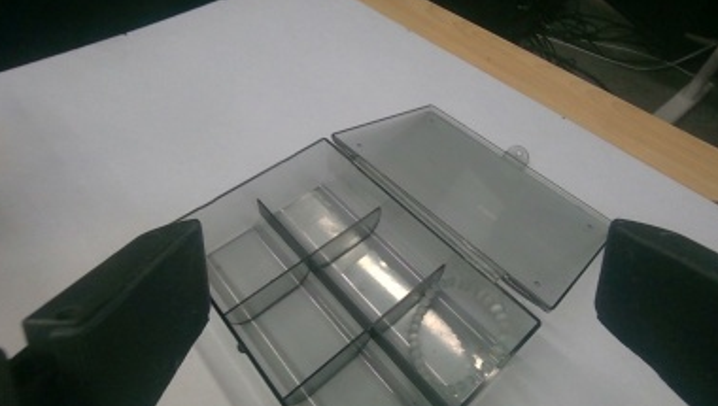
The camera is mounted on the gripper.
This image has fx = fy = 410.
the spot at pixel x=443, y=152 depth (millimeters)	347
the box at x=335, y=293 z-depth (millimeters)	259
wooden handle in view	false
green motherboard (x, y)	no green motherboard visible
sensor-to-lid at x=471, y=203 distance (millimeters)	315
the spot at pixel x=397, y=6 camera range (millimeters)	544
